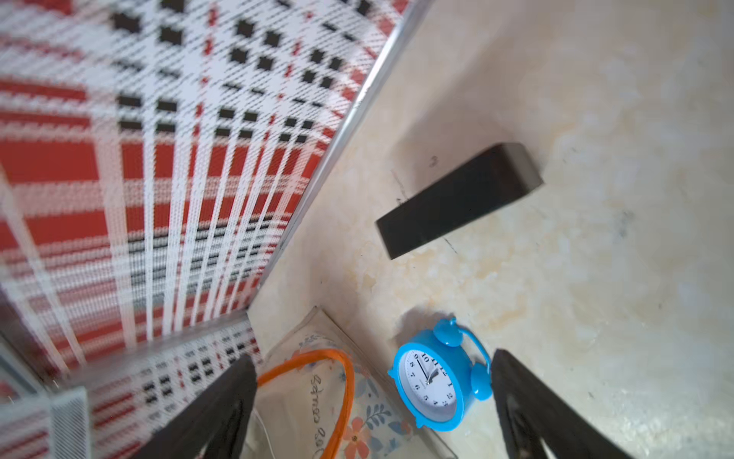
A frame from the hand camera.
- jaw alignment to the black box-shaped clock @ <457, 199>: right 0.07 m, then up 0.01 m
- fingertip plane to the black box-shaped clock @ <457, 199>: 0.13 m
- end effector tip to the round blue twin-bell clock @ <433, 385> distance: 0.29 m
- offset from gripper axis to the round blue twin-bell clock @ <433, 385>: right 0.08 m, then down 0.24 m
